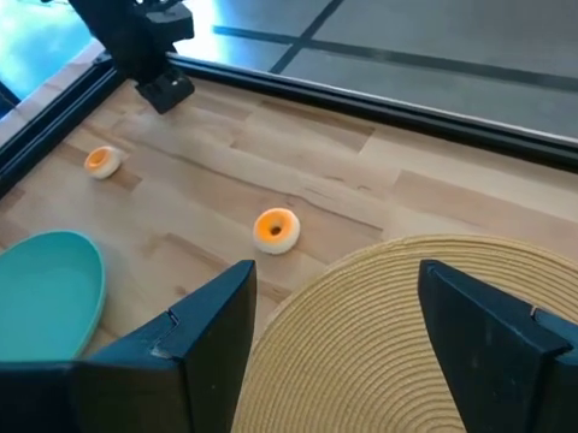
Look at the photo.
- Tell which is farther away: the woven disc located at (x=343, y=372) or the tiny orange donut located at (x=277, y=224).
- The tiny orange donut
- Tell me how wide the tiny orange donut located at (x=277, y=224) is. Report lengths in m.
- 0.046 metres
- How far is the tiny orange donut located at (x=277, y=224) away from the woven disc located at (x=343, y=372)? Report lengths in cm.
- 15.4 centimetres
